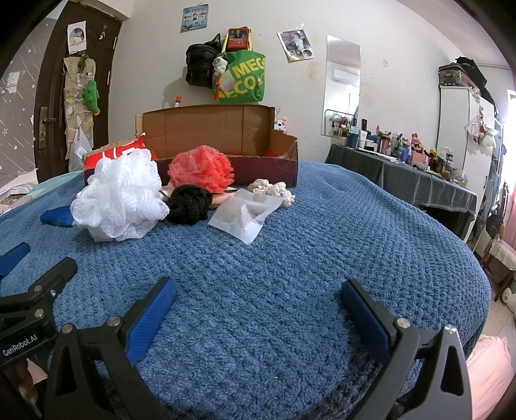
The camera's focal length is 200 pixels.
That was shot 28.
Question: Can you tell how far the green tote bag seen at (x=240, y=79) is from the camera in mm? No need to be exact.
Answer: 982

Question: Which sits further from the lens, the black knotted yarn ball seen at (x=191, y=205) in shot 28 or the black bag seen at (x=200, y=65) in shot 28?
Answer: black bag

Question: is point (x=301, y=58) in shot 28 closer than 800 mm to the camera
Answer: Nope.

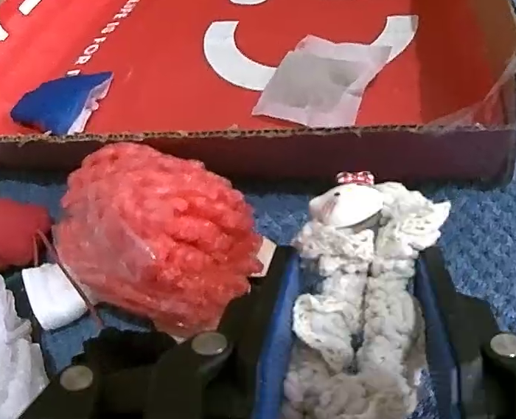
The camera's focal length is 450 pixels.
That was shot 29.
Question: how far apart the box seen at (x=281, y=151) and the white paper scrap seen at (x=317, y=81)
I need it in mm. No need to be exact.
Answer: 65

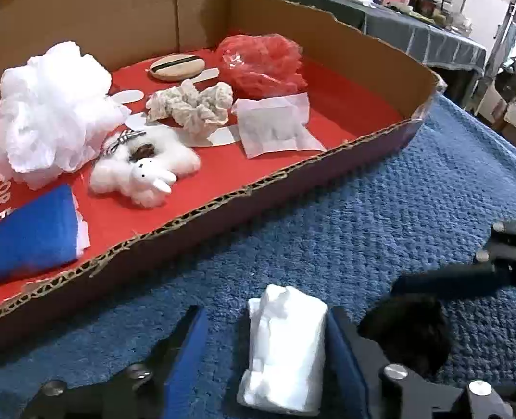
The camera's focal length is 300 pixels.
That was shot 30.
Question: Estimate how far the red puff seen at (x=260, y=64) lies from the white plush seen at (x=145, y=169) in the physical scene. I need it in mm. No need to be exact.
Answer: 126

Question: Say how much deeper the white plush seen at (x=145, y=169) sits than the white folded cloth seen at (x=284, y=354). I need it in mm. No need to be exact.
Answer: 46

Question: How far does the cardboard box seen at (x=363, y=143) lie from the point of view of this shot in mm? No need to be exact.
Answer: 139

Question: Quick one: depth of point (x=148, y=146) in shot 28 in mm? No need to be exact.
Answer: 451

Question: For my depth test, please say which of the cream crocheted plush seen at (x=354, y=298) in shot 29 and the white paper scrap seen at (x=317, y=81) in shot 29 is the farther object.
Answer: white paper scrap

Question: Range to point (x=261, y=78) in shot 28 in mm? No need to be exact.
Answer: 1016

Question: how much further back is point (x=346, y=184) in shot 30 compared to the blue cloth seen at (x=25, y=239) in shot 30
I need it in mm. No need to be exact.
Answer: 65

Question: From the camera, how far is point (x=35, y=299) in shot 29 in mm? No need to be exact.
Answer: 171

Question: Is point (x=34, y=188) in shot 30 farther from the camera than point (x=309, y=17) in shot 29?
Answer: Nope.

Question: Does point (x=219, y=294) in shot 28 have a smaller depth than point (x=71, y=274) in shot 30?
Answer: Nope.

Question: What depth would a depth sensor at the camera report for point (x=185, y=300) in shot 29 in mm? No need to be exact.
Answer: 135

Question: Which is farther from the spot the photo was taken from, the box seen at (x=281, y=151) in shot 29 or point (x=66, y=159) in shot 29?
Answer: point (x=66, y=159) in shot 29

